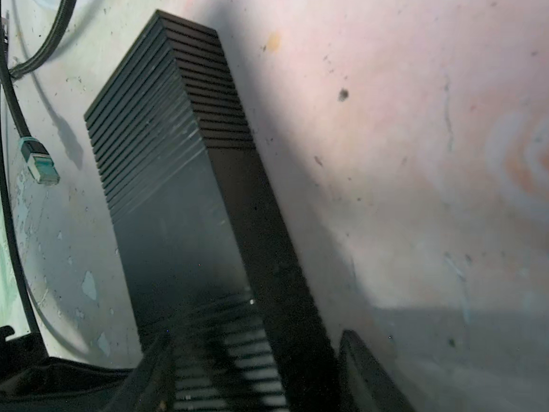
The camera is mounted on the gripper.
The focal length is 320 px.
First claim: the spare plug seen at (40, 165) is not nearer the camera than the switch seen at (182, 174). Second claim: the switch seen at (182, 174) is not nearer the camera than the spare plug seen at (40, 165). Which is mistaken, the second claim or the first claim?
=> The second claim
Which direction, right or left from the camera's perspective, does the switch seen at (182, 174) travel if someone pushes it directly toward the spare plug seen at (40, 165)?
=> Left
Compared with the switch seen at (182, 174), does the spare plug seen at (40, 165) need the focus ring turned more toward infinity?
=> Yes
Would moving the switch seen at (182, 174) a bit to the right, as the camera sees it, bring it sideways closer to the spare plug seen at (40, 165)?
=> No
